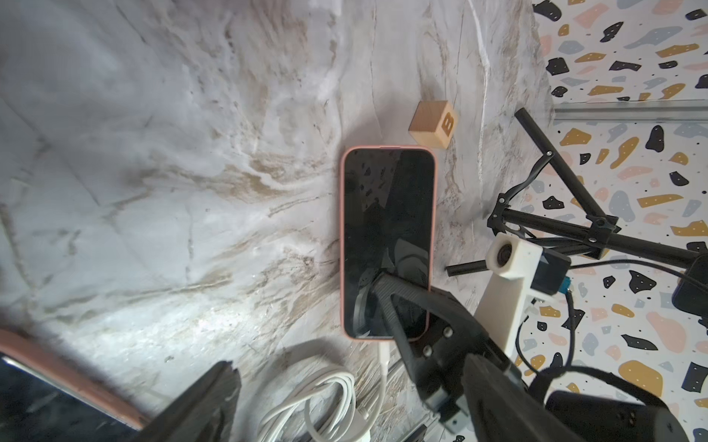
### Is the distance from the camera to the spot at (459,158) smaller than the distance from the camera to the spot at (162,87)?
No.

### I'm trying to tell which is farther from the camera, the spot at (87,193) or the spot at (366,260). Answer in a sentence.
That would be the spot at (366,260).

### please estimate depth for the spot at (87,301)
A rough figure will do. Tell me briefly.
Approximately 0.12 metres.

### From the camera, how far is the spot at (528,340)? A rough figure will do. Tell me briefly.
Maybe 0.64 metres.

